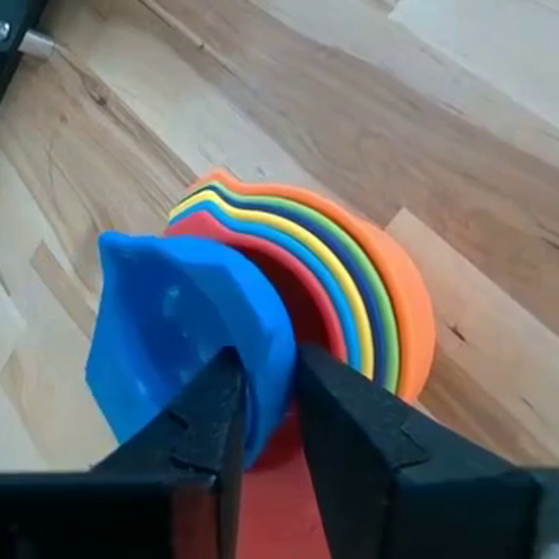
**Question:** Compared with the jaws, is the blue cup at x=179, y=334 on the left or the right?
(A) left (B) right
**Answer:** A

